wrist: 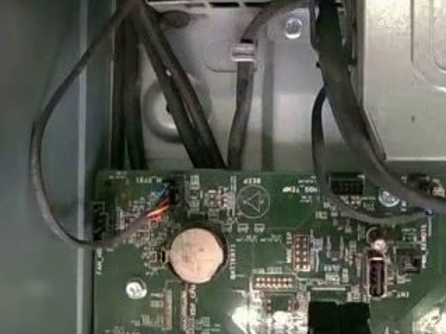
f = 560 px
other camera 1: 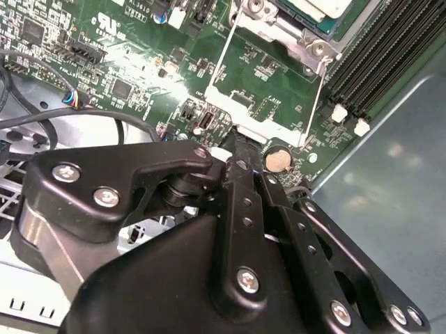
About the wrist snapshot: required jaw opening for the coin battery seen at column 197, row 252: 20 mm.
